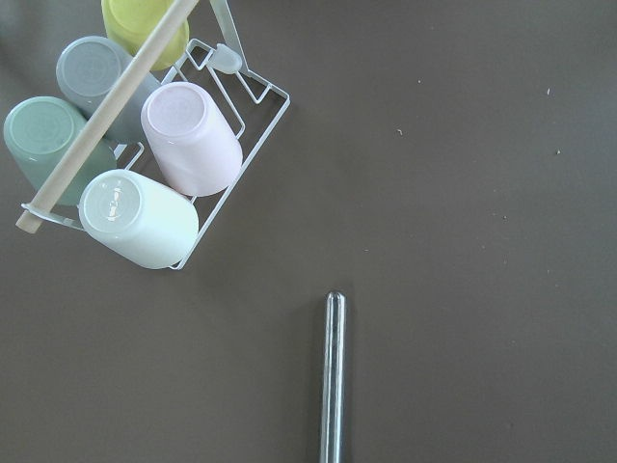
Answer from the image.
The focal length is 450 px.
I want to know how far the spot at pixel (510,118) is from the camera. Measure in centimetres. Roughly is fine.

50 centimetres

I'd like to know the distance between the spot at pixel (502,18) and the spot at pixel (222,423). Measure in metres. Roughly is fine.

0.55 metres

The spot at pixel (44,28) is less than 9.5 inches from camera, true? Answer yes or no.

No

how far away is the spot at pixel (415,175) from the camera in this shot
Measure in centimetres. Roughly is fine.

50 centimetres

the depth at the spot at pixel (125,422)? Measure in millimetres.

468 millimetres

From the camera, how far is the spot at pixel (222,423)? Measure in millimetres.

468 millimetres

